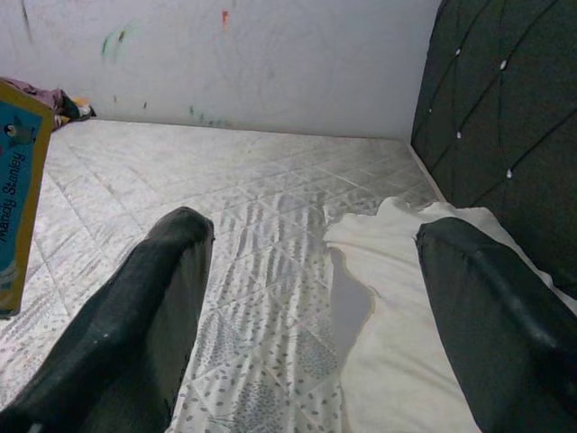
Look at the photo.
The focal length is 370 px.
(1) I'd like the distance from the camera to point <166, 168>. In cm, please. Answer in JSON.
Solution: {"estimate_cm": 108.5}
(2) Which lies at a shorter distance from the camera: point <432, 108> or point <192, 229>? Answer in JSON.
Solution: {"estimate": "point <192, 229>"}
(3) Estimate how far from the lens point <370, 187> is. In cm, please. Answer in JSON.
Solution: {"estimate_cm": 102.4}
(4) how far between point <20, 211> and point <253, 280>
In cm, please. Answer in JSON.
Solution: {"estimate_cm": 44.2}
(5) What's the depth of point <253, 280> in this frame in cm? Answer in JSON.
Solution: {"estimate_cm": 67.7}
